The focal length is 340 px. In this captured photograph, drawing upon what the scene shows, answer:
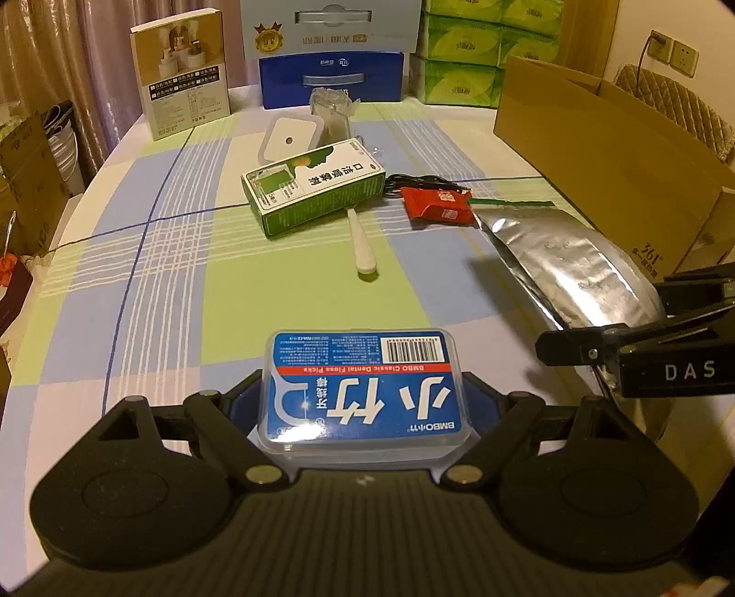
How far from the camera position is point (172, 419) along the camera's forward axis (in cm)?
8.0

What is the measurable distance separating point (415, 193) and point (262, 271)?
0.149 metres

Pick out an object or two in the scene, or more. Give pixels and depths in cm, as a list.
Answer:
- blue floss-pick box [363,386]: 12.4 cm
- tabletop [276,294]: 23.1 cm

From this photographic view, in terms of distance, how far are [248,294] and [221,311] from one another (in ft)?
0.076

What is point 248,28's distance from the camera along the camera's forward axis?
36.0 cm

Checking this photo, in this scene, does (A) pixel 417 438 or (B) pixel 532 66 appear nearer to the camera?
(A) pixel 417 438

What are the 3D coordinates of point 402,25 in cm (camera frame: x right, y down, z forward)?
(5.7, -40.9, 40.3)

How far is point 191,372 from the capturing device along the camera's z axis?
18.6cm

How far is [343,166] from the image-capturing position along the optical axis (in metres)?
0.278

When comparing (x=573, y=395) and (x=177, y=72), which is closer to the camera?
(x=573, y=395)

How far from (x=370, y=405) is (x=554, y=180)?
0.365 metres

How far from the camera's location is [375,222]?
28.8cm

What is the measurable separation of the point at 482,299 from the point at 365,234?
4.19 inches

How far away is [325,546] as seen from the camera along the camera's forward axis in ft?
0.140

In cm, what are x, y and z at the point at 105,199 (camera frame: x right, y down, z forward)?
(-30.7, -11.2, 31.0)

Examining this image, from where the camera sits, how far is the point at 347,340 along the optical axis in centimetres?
13.7

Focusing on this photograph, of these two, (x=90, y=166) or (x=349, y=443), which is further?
(x=90, y=166)

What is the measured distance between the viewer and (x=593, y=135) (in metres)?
0.265
